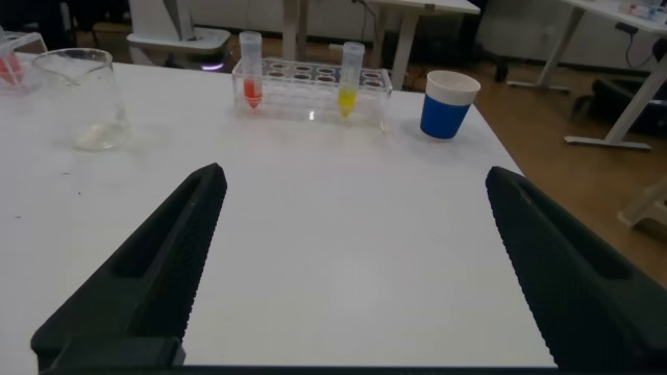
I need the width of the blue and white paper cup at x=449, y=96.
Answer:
Roughly 2.5 in.
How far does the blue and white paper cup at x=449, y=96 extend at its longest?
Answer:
Maybe 4.2 in.
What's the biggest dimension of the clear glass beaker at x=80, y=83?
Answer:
I'd put the clear glass beaker at x=80, y=83 at 5.0 in.
